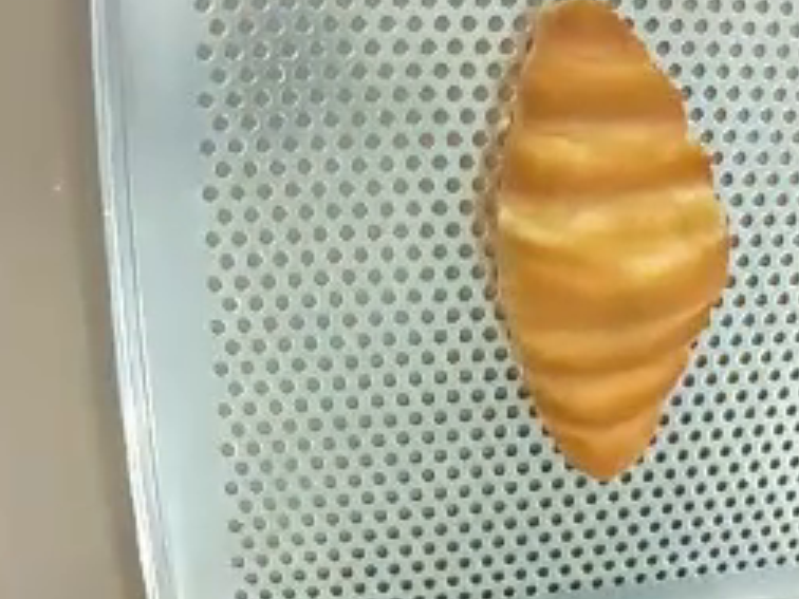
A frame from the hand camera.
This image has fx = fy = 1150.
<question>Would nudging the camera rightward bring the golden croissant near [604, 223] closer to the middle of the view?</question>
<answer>Yes.</answer>
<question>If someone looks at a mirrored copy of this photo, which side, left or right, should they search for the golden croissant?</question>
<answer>Left.</answer>
